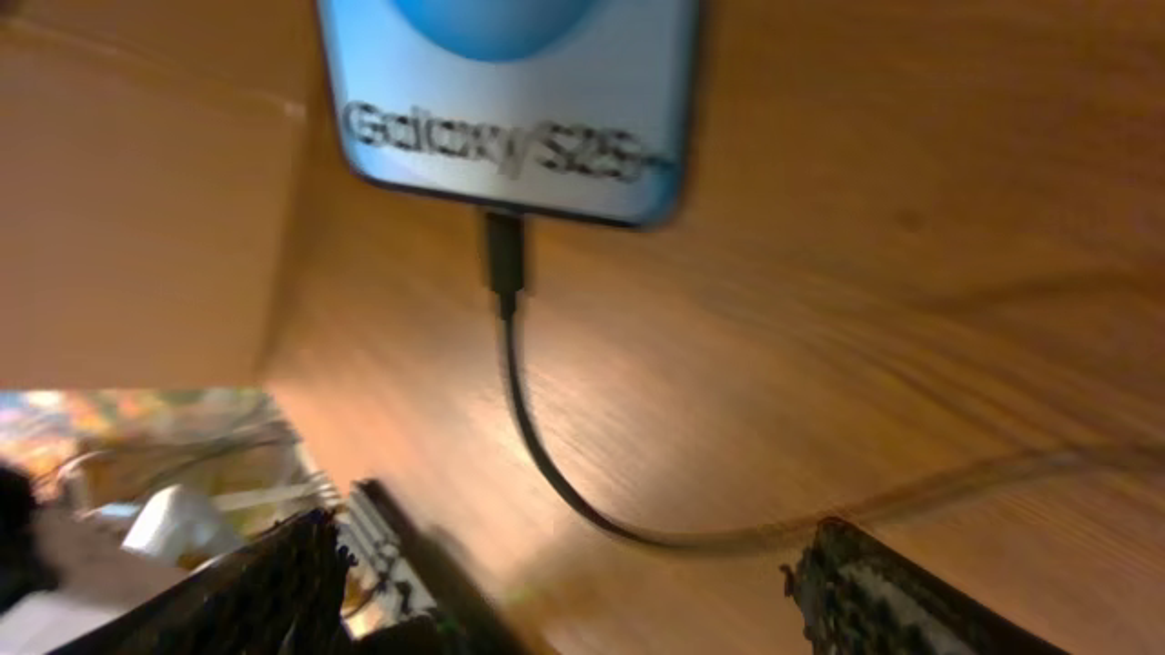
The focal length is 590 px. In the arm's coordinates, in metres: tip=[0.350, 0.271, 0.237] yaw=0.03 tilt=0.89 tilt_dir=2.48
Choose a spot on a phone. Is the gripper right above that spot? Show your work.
Phone: pixel (512, 99)
Going straight down, the gripper lands at: (943, 440)
Offset right in the image ≈ -0.010 m
Offset up in the image ≈ 0.076 m
Image right, in the arm's axes = (cos(yaw), sin(yaw)) = (cos(0.03), sin(0.03)) = (1.000, 0.030)
Image up, in the arm's axes = (-sin(yaw), cos(yaw)) = (-0.030, 1.000)
Move = offset right × image right + offset up × image up = -0.010 × (1.000, 0.030) + 0.076 × (-0.030, 1.000) = (-0.012, 0.076) m
New position = tip + move = (0.350, 0.271) + (-0.012, 0.076) = (0.338, 0.347) m
Length of the move = √((-0.012)² + 0.076²) = 0.077 m
Lined up (within 0.02 m)? 0.077 ≥ 0.02, so no
